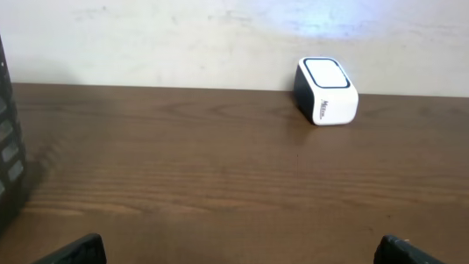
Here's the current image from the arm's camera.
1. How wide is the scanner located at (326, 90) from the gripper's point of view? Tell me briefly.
The scanner located at (326, 90) measures 12.3 centimetres across.
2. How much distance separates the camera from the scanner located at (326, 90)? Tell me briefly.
The range from the camera to the scanner located at (326, 90) is 48.9 centimetres.
